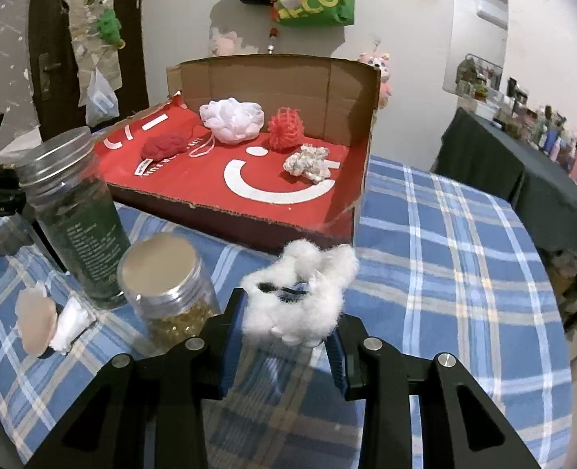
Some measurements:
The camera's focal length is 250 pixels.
<question>Tell me which of the spot at pixel (299, 358) and the spot at pixel (223, 115) is more distant from the lens.</question>
<answer>the spot at pixel (223, 115)</answer>
<question>Tell me how far into the scene the spot at pixel (177, 287) sits, measured from the camera. No need to be exact. Say it as you would aloud.</question>
<answer>ninety millimetres</answer>
<question>I want to know how far the spot at pixel (239, 253) is from the camera. No need to be exact. Say it as you would aloud.</question>
<answer>one hundred ninety-five millimetres</answer>
<question>Please report how much more distance separates the camera from the spot at pixel (77, 332) than from the spot at pixel (271, 447). No need to be exact. Say it as you would aloud.</question>
<answer>twenty-nine millimetres</answer>
<question>How far is it from the spot at pixel (299, 358) over to the spot at pixel (271, 447)? No need to be exact. Say it as you would aloud.</question>
<answer>fifty-nine millimetres</answer>
